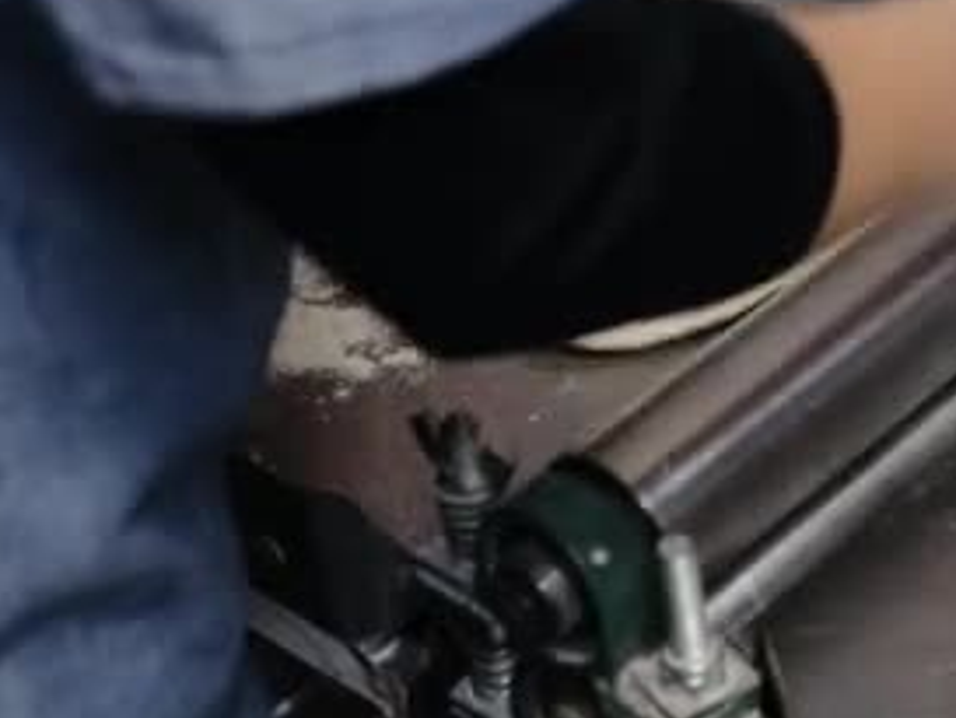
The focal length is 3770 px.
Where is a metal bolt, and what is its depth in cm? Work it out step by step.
Pixel: (688, 618)
Edge pixels: (674, 537), (698, 688)
Span in the image = √((698 − 674)² + (688 − 537)²) = 153 px
Physical span ≈ 5.8 cm
Distance = focal length × physical span / span in the image = 3770 × 5.8 / 153 = 142.9 cm
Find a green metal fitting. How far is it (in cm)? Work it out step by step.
Pixel: (597, 555)
Edge pixels: (548, 471), (653, 646)
Span in the image = √((653 − 548)² + (646 − 471)²) = 204 px
Physical span ≈ 7.8 cm
Distance = focal length × physical span / span in the image = 3770 × 7.8 / 204 = 144.1 cm
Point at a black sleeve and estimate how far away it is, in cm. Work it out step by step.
Pixel: (562, 173)
Edge pixels: (253, 201), (835, 124)
Span in the image = √((835 − 253)² + (201 − 124)²) = 587 px
Physical span ≈ 19.2 cm
Distance = focal length × physical span / span in the image = 3770 × 19.2 / 587 = 123.3 cm
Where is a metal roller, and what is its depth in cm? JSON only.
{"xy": [859, 348], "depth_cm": 154.2}
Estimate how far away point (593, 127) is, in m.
1.228
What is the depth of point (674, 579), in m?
1.406
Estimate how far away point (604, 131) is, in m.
1.230
